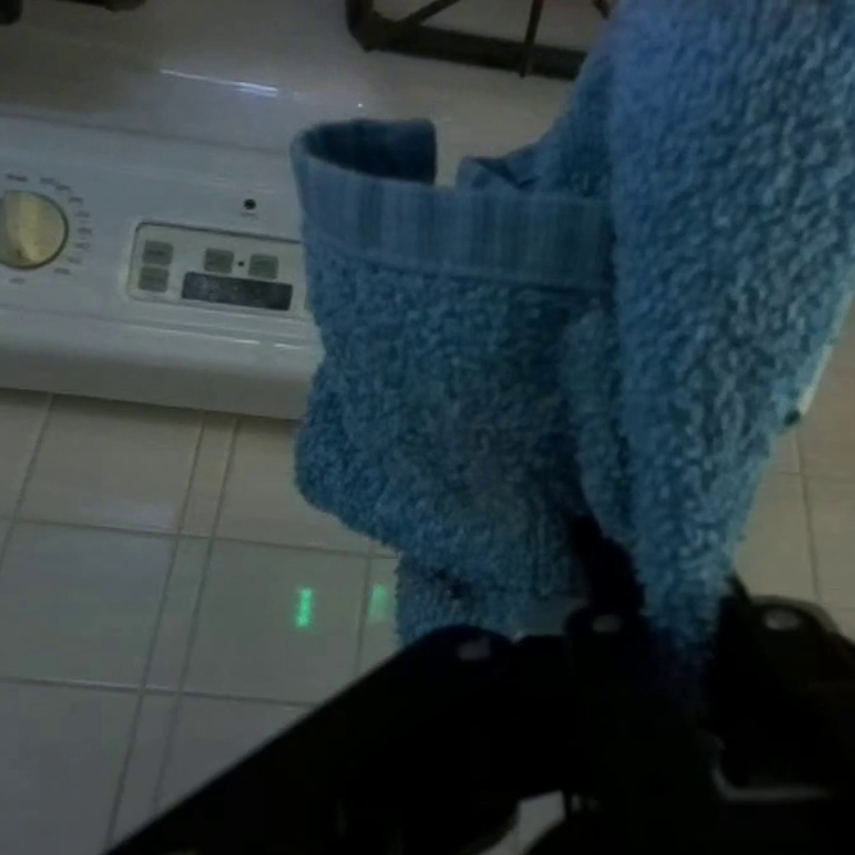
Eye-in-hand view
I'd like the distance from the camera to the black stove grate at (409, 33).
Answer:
27.4 in
